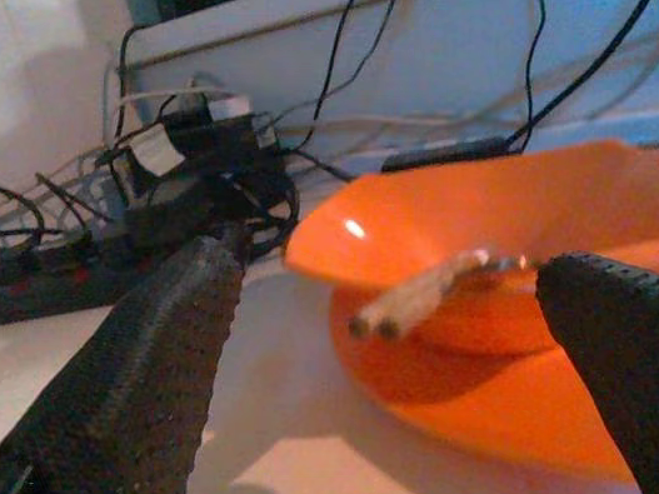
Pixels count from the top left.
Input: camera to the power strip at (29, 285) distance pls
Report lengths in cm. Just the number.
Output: 42.4
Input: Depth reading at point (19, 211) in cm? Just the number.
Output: 53.8
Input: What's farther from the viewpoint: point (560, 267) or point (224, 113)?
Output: point (224, 113)
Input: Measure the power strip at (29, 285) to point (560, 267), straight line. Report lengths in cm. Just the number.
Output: 43.6
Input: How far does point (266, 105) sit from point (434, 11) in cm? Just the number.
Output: 23.0
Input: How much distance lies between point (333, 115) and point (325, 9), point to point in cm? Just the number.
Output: 11.5
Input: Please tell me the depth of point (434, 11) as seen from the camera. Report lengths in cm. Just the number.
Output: 49.6
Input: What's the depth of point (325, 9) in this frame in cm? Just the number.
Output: 53.4
